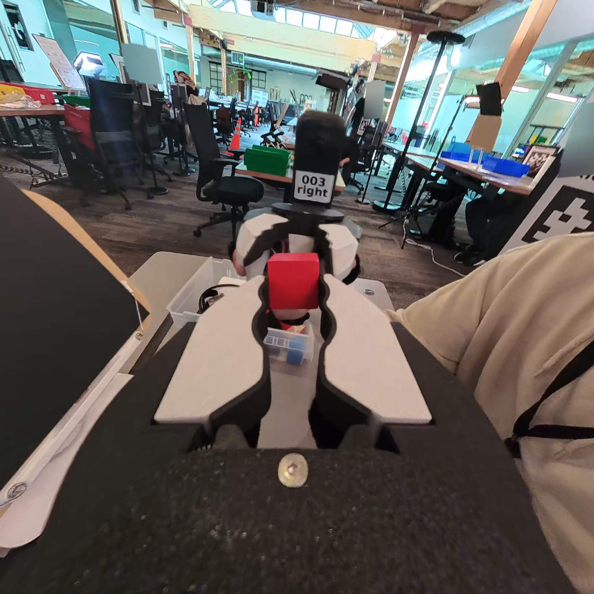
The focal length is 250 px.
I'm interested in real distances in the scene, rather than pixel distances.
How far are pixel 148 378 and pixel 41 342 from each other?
1.007 feet

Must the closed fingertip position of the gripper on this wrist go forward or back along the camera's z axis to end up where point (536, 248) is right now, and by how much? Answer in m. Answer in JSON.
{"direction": "forward", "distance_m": 0.229}

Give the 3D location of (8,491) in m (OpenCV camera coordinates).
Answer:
(-0.250, 0.169, 0.216)

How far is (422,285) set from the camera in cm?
224.2

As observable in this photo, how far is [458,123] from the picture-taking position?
11.931 feet

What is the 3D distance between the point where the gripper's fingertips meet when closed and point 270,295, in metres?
0.02

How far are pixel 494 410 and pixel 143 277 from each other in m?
0.83

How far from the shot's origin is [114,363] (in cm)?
32.5

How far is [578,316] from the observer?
0.32 meters

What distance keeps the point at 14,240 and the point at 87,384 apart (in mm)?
180

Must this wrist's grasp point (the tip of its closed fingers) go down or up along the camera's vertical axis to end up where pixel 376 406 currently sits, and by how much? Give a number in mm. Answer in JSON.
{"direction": "down", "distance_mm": 38}

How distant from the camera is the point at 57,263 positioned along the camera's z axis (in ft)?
1.01

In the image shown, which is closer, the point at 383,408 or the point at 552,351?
the point at 383,408

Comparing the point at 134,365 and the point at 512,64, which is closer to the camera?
the point at 134,365

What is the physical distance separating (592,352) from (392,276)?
2.08m

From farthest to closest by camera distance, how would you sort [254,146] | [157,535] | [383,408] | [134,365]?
[254,146]
[134,365]
[383,408]
[157,535]

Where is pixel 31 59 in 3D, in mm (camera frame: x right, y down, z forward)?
(-4490, -4019, 4218)

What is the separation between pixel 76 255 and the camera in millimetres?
328

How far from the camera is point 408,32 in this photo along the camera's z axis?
5.00 meters

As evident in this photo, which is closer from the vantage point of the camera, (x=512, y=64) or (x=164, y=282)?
(x=164, y=282)

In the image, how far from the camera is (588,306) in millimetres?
315

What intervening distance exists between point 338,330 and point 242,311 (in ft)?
0.13

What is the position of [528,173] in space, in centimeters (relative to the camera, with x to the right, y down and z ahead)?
(226.7, -120.8, 243.6)

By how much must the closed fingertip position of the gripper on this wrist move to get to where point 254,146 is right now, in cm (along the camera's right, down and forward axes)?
(-30.8, -107.4, 165.6)

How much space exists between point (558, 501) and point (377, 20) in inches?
297.66

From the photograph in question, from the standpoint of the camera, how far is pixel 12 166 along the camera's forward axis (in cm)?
305.5

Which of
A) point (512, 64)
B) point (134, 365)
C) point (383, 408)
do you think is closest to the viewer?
point (383, 408)
